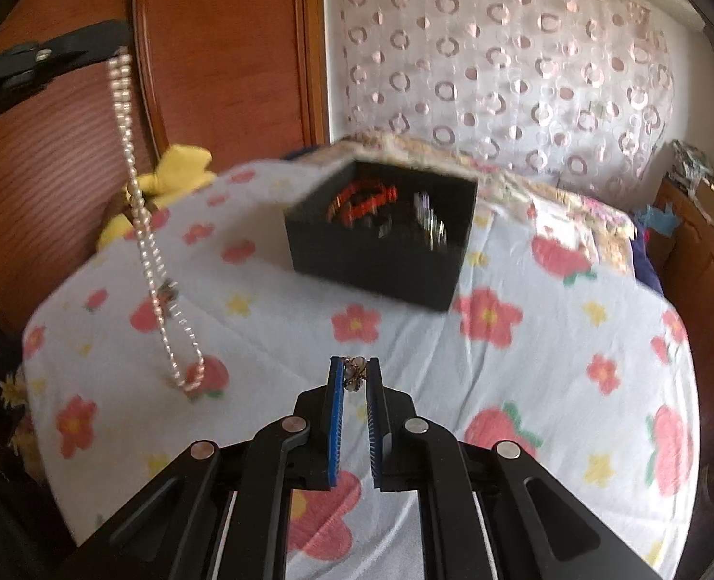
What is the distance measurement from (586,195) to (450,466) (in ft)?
7.072

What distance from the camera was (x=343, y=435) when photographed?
0.147m

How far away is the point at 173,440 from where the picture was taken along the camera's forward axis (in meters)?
0.137

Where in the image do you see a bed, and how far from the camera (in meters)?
(525,355), 0.178 meters

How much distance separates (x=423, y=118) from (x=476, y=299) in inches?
77.77

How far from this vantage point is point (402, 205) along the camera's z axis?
11.07 inches

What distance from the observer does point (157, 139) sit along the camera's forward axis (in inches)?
24.60

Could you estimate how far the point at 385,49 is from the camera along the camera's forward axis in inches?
59.52

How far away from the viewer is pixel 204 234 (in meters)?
0.293

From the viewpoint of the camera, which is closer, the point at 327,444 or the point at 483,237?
the point at 327,444

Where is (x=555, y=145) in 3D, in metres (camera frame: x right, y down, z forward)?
(1.255, -0.913, 1.396)

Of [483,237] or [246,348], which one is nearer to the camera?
[246,348]

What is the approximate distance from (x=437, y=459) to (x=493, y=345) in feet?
0.470

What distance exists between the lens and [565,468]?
117 millimetres

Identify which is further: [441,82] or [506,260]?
[441,82]

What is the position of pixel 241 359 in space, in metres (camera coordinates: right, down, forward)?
(-0.076, 0.045, 0.182)

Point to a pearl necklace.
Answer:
(152, 239)

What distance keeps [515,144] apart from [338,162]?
4.238 ft

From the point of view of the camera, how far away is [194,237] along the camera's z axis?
29.1cm
